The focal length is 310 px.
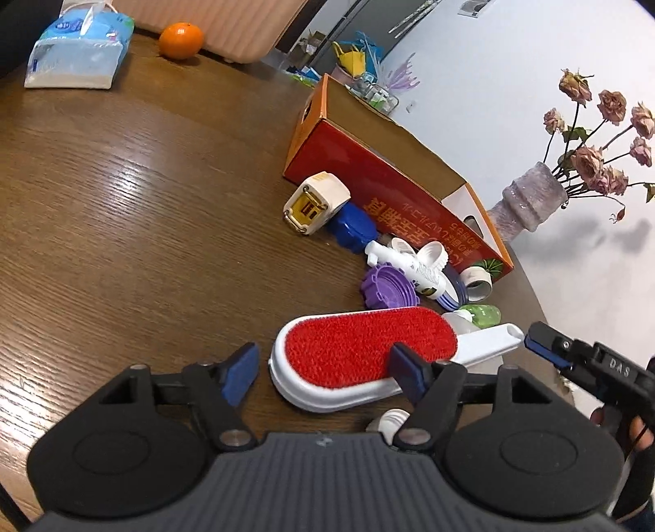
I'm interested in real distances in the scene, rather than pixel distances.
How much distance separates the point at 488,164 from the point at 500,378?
1.22 metres

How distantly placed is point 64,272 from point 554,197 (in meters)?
0.82

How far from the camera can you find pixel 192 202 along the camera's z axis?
0.19 m

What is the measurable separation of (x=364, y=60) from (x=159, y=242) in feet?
8.54

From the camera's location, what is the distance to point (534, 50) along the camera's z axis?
0.88 metres

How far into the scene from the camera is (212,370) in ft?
0.33

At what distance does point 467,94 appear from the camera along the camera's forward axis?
1247 millimetres

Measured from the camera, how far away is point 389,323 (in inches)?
6.76

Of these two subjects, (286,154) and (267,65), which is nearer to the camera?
(286,154)

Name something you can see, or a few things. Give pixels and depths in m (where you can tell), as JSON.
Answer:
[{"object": "tissue pack", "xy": [77, 53]}, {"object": "purple lid", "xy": [389, 286], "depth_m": 0.244}, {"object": "blue cap", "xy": [352, 228], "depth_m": 0.261}, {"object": "cream plug adapter", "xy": [315, 202], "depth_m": 0.221}]

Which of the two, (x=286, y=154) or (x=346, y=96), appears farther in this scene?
(x=346, y=96)

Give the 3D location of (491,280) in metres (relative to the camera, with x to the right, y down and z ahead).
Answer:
(0.208, 0.008, 0.347)

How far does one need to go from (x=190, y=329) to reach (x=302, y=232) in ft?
0.41

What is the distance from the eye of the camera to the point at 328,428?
0.16 metres

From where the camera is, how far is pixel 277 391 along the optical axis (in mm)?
156

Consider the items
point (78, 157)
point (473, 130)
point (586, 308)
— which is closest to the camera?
point (78, 157)

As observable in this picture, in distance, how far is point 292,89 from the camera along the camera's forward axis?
452 mm

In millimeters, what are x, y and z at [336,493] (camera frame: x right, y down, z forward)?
(2, 39, 44)
